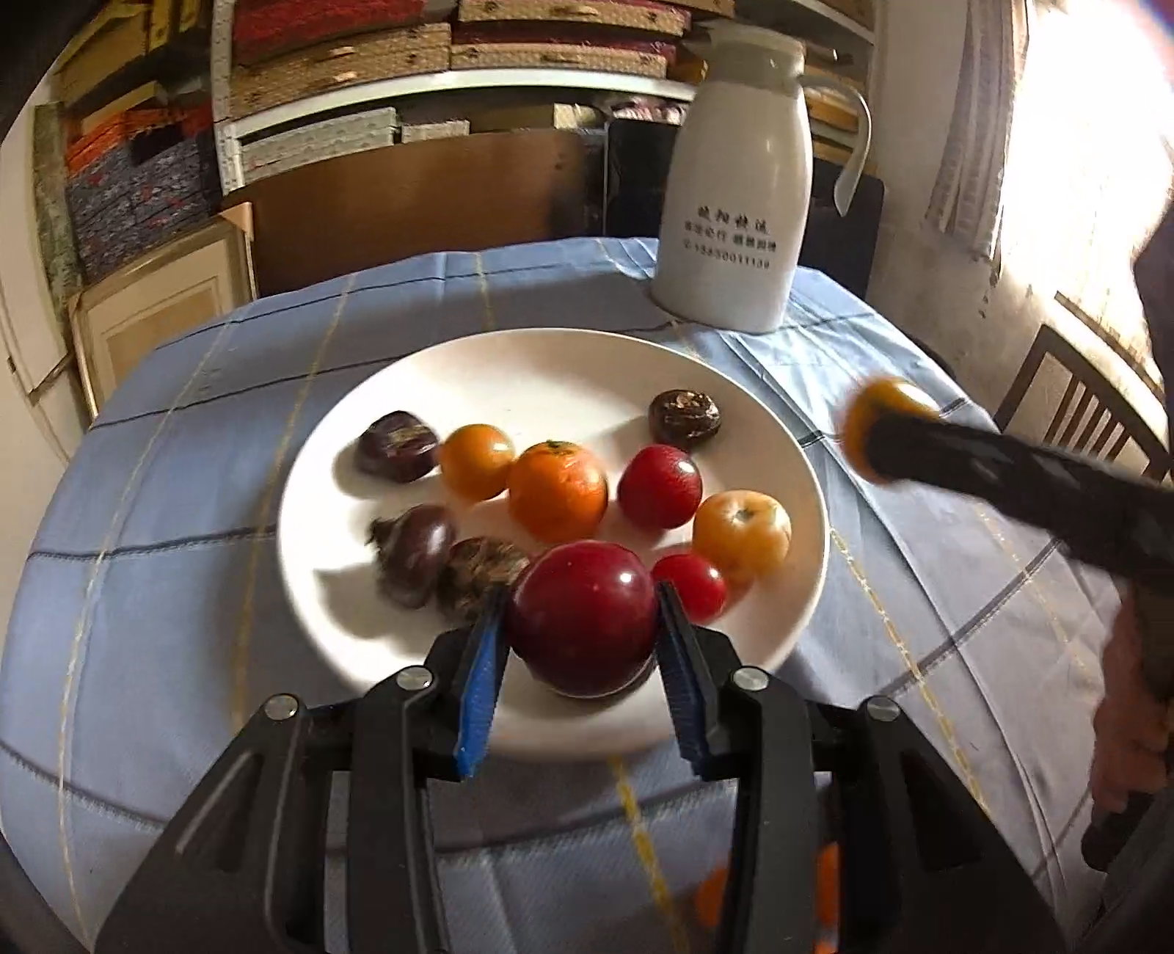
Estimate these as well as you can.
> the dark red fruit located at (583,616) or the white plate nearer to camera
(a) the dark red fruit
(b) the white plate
a
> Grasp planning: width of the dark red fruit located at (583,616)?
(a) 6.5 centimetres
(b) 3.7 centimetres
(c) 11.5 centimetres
b
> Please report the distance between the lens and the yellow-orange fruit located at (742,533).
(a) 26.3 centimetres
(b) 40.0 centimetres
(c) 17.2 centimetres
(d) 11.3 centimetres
c
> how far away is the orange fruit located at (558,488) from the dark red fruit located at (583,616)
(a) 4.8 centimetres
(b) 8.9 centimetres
b
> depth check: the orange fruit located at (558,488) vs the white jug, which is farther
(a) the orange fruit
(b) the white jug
b
